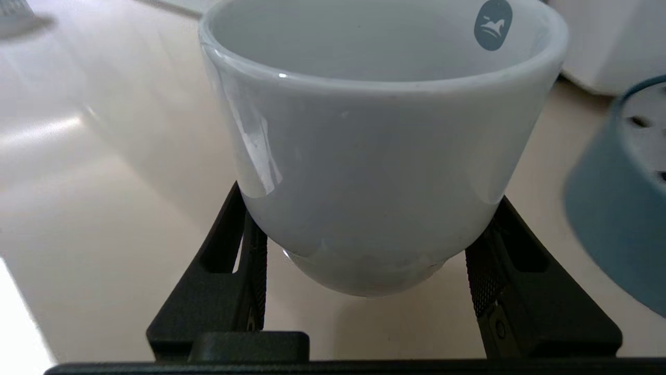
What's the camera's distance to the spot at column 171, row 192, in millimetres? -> 231
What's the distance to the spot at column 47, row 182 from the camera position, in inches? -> 9.8
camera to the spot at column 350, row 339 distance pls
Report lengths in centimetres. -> 15.5
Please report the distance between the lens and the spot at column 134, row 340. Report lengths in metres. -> 0.162
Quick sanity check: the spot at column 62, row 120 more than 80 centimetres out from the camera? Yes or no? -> No
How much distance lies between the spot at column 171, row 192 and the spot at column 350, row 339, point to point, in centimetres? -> 15.6
